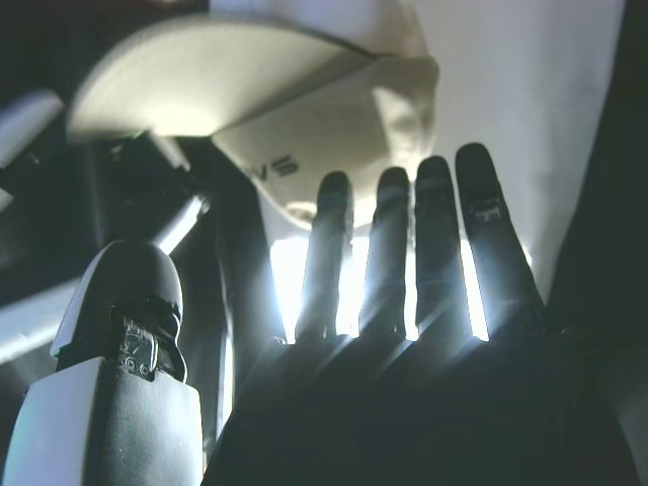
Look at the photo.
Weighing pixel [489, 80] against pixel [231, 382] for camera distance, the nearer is pixel [489, 80].
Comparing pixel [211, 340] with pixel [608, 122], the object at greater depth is pixel [211, 340].
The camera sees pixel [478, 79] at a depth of 45.3 cm.
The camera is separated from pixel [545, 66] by 41.7 cm.
